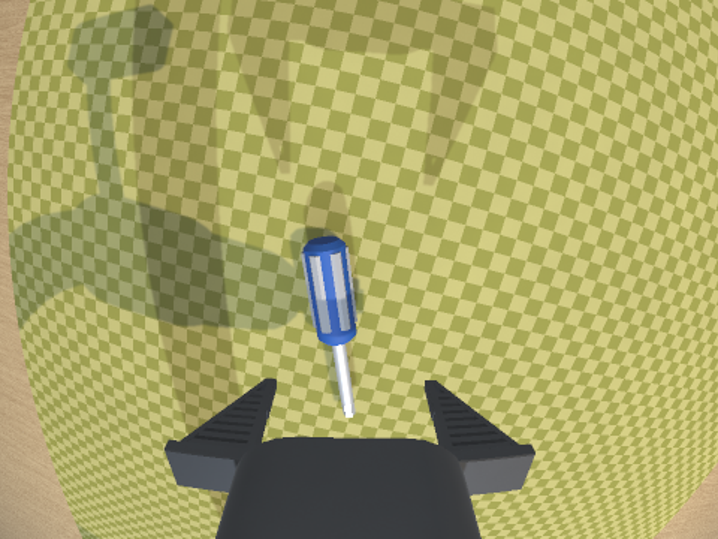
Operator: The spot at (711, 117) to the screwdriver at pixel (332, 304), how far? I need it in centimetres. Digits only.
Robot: 27.4
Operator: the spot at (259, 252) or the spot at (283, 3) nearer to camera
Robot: spot at (283, 3)
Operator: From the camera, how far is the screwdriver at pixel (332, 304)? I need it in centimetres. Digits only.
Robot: 20.9
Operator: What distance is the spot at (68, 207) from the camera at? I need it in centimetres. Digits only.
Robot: 21.9
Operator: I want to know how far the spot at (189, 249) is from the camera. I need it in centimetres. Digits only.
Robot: 22.6
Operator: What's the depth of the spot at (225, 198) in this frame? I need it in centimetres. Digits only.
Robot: 21.6
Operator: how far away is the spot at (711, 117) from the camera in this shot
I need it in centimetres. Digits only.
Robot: 18.4
